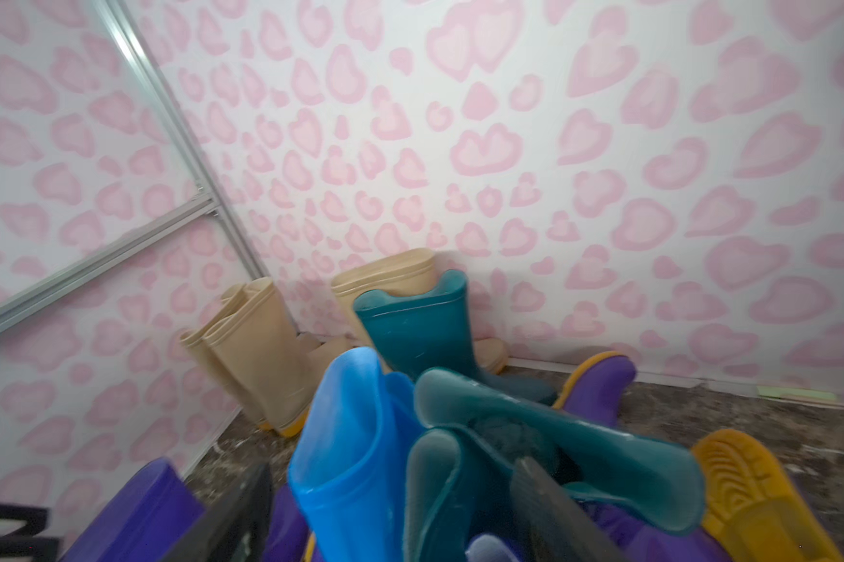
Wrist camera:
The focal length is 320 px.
1. How far is the dark teal rubber boot at (x=416, y=327) beyond where the jaws currently end, along the gripper axis? Tell me briefly.
Around 30.5cm forward.
2. The gripper must shift which way to line up with the dark teal rubber boot at (x=416, y=327), left or right? Tell me briefly.
I'm going with right.
